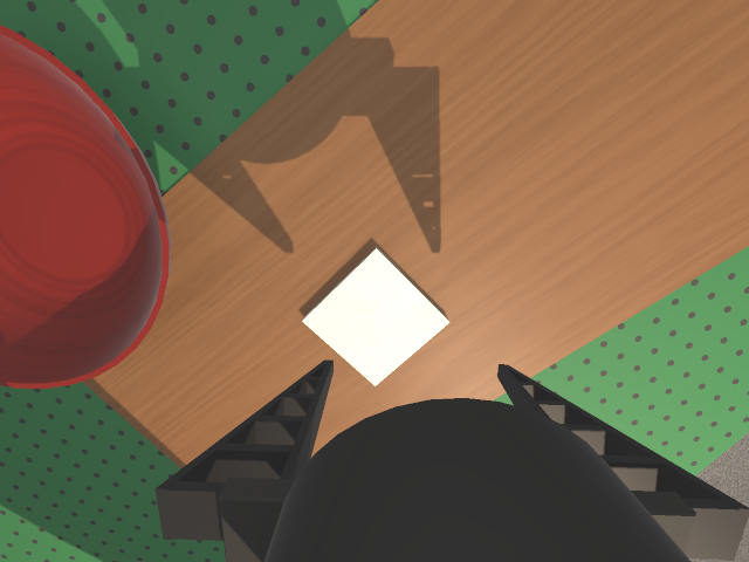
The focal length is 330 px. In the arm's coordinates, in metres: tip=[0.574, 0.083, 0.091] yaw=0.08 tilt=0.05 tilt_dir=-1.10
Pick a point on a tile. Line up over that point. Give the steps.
Tile: at (376, 317)
Spot straight below the gripper: (405, 324)
Offset right in the image ≈ -0.018 m
Offset up in the image ≈ 0.004 m
Image right, in the arm's axes = (cos(yaw), sin(yaw)) = (cos(0.08), sin(0.08)) = (0.997, 0.080)
Image up, in the arm's axes = (-sin(yaw), cos(yaw)) = (-0.080, 0.997)
Move = offset right × image right + offset up × image up = -0.018 × (0.997, 0.080) + 0.004 × (-0.080, 0.997) = (-0.018, 0.003) m
Target = tip + move = (0.574, 0.083) + (-0.018, 0.003) = (0.556, 0.086) m
Distance to move = √((-0.018)² + 0.003²) = 0.018 m
Lined up to begin with (within 0.02 m)? 0.018 < 0.02, so yes
